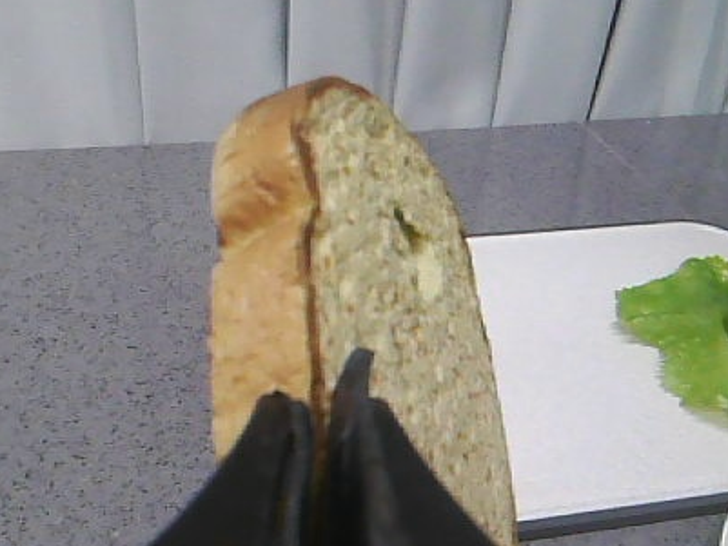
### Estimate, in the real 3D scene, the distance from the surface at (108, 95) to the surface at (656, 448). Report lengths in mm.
466 millimeters

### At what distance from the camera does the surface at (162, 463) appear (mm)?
424 millimeters

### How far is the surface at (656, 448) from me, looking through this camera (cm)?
45.0 centimeters

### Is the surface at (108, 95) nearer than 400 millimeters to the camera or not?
no

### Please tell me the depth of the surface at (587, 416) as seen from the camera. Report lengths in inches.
18.3 inches

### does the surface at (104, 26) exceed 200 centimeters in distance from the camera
no

